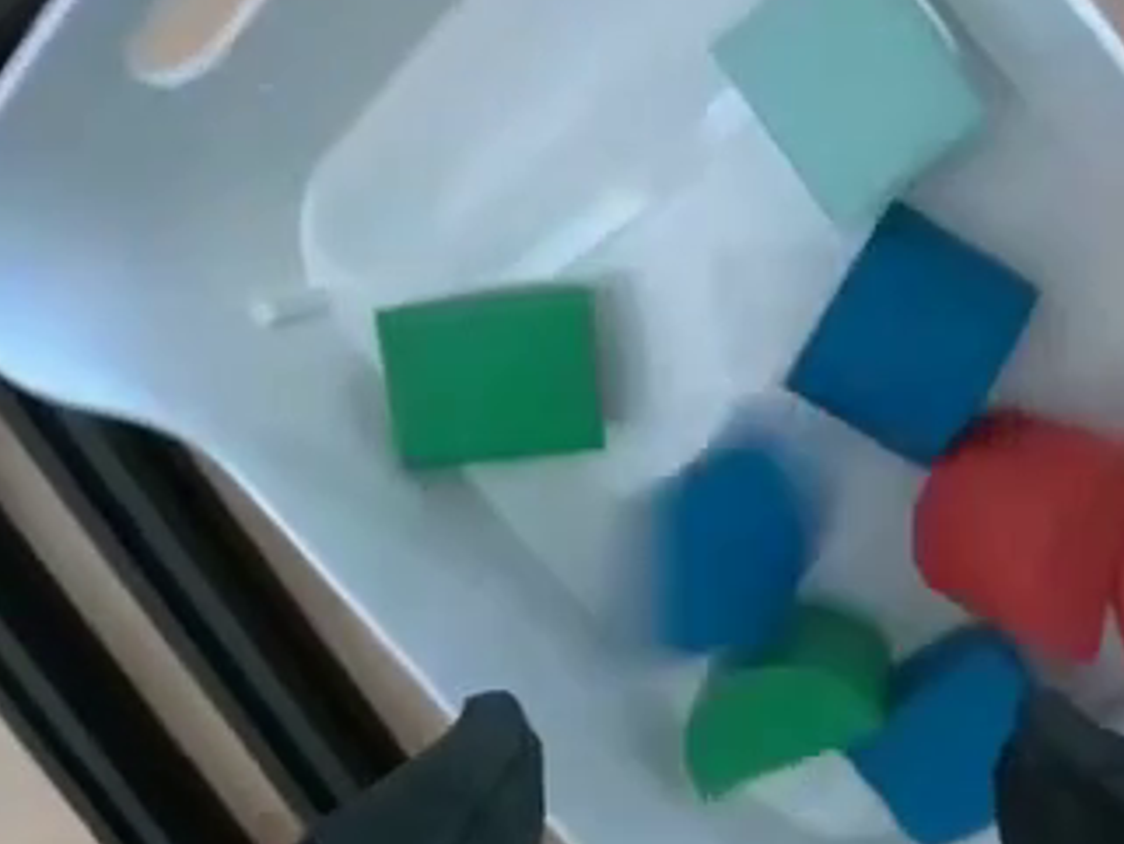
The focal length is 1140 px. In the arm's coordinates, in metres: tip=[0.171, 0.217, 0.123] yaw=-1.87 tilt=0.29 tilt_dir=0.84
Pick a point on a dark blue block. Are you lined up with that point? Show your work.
Dark blue block: pixel (733, 509)
Spot straight below the gripper: (876, 519)
Error right in the image ≈ -0.025 m
Error up in the image ≈ 0.004 m
Image right, in the arm's axes = (cos(yaw), sin(yaw)) = (cos(-1.87), sin(-1.87)) = (-0.295, -0.956)
Image up, in the arm's axes = (-sin(yaw), cos(yaw)) = (0.956, -0.295)
Move = error right · image right + error up · image up = -0.025 · (-0.295, -0.956) + 0.004 · (0.956, -0.295) = (0.011, 0.023) m
Goal = tip + move = (0.171, 0.217) + (0.011, 0.023) = (0.182, 0.240) m
Length of the move = √(0.011² + 0.023²) = 0.025 m
Lined up (within 0.02 m)? 0.025 ≥ 0.02, so no
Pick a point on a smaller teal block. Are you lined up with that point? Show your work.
Smaller teal block: pixel (842, 68)
Spot straight below the gripper: (876, 519)
Error right in the image ≈ -0.007 m
Error up in the image ≈ 0.081 m
Image right, in the arm's axes = (cos(yaw), sin(yaw)) = (cos(-1.87), sin(-1.87)) = (-0.295, -0.956)
Image up, in the arm's axes = (-sin(yaw), cos(yaw)) = (0.956, -0.295)
Move = error right · image right + error up · image up = -0.007 · (-0.295, -0.956) + 0.081 · (0.956, -0.295) = (0.080, -0.017) m
Goal = tip + move = (0.171, 0.217) + (0.080, -0.017) = (0.251, 0.200) m
Length of the move = √(0.080² + (-0.017)²) = 0.082 m
Lined up (within 0.02 m)? 0.082 ≥ 0.02, so no
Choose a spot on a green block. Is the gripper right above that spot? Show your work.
Green block: pixel (491, 351)
Spot straight below the gripper: (876, 519)
Error right in the image ≈ -0.071 m
Error up in the image ≈ 0.033 m
Image right, in the arm's axes = (cos(yaw), sin(yaw)) = (cos(-1.87), sin(-1.87)) = (-0.295, -0.956)
Image up, in the arm's axes = (-sin(yaw), cos(yaw)) = (0.956, -0.295)
Move = error right · image right + error up · image up = -0.071 · (-0.295, -0.956) + 0.033 · (0.956, -0.295) = (0.052, 0.058) m
Goal = tip + move = (0.171, 0.217) + (0.052, 0.058) = (0.223, 0.275) m
Length of the move = √(0.052² + 0.058²) = 0.078 m
Lined up (within 0.02 m)? 0.078 ≥ 0.02, so no
